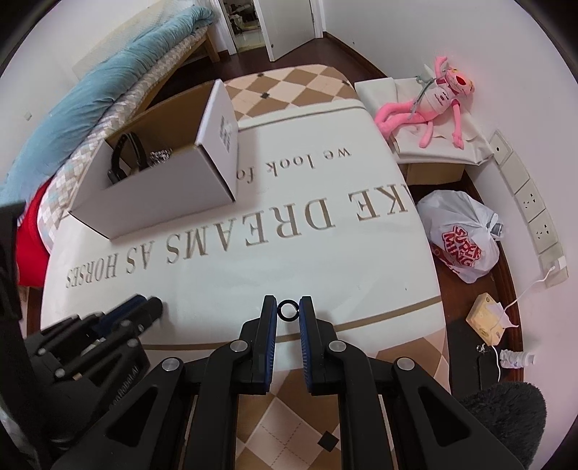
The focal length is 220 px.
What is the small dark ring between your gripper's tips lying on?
It is lying on a white sheet printed with black letters.
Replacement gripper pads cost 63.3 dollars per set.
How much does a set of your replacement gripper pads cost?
A set costs 63.3 dollars.
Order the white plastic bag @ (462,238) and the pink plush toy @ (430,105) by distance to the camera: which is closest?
The white plastic bag.
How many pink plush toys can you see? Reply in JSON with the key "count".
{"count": 1}
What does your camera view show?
A black gripper reaches over a white sheet with rows of mirrored letters, with an open-topped box, a pink toy and a knotted plastic bag further back in a room.
